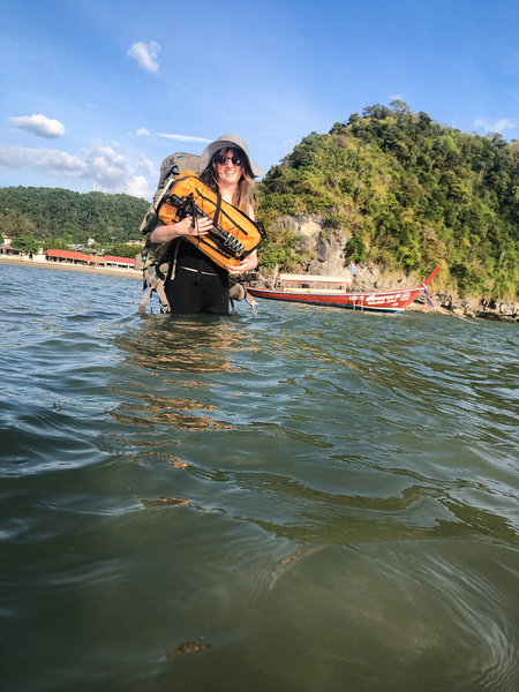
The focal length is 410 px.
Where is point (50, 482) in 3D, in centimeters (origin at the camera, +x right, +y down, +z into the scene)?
(-75, 49, 148)

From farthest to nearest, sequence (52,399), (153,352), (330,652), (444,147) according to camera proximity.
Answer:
(444,147), (153,352), (52,399), (330,652)

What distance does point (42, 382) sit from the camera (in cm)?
271

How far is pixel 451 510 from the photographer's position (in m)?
1.63

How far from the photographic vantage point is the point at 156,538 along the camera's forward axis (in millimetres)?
1228

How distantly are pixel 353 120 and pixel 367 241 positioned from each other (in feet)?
135

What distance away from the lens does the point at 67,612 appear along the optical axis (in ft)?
3.07

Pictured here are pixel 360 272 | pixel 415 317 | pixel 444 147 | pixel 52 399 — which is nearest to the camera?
pixel 52 399

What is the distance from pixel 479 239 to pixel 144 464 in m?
58.1

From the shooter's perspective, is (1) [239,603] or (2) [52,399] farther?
(2) [52,399]

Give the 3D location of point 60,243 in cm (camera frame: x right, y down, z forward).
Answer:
(-3272, -1679, 6800)

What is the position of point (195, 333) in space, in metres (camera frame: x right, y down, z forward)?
(-0.72, -0.14, 4.66)

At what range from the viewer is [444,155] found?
5781 cm

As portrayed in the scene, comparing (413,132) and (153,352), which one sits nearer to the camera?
(153,352)

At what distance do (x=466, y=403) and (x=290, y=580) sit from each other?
9.45ft

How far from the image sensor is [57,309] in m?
6.74

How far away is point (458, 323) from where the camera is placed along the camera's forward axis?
70.1ft

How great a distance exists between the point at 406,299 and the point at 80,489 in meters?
25.2

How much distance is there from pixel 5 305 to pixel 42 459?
19.5 feet

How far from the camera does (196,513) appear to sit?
1.37 meters

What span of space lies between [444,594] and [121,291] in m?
15.5

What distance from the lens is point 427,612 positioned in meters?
1.05

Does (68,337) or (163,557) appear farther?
(68,337)
